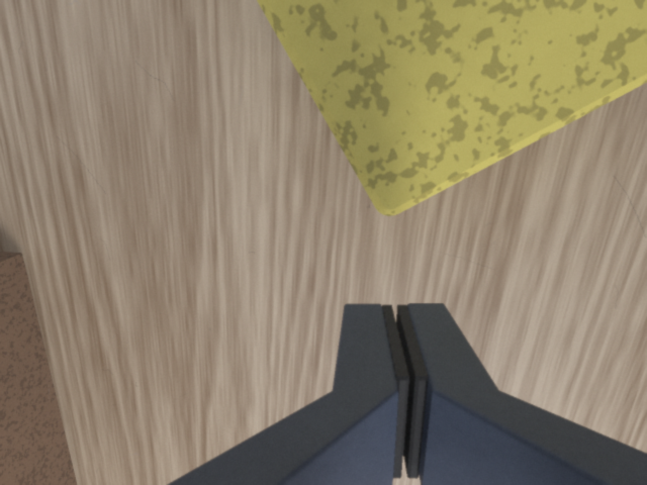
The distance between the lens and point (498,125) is 7.8 centimetres.
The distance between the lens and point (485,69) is 7.5 centimetres.
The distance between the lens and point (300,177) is 12.4 centimetres.
